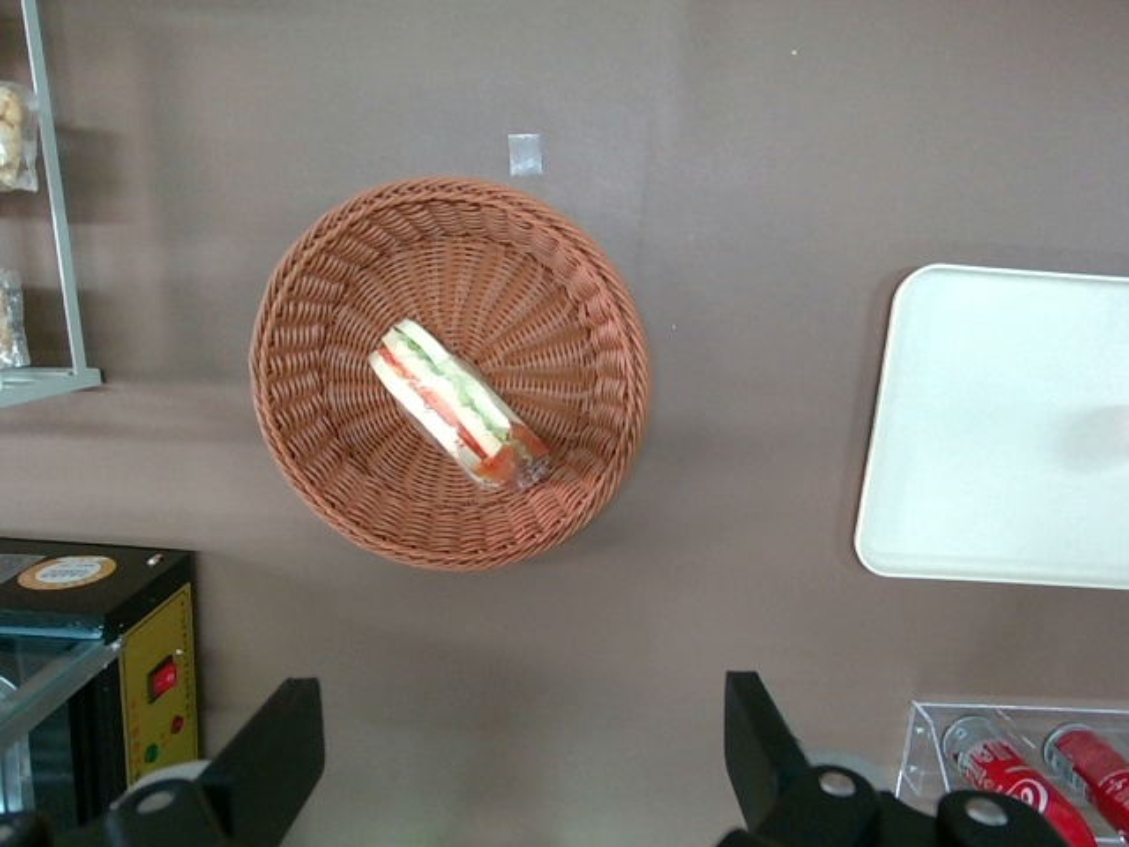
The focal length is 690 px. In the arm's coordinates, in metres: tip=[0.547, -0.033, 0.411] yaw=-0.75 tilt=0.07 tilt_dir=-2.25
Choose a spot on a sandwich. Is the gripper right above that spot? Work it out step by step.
Sandwich: pixel (436, 389)
Where the gripper would land: (548, 385)
Offset right in the picture ≈ -0.077 m
Offset up in the picture ≈ 0.011 m
Picture right, in the arm's axes = (cos(yaw), sin(yaw)) = (cos(-0.75), sin(-0.75)) = (0.732, -0.682)
Picture up, in the arm's axes = (-sin(yaw), cos(yaw)) = (0.682, 0.732)
Move = offset right · picture right + offset up · picture up = -0.077 · (0.732, -0.682) + 0.011 · (0.682, 0.732) = (-0.049, 0.061) m
Target = tip + move = (0.547, -0.033) + (-0.049, 0.061) = (0.498, 0.028) m
Distance to move = √((-0.049)² + 0.061²) = 0.078 m
Lined up (within 0.02 m)? 0.078 ≥ 0.02, so no
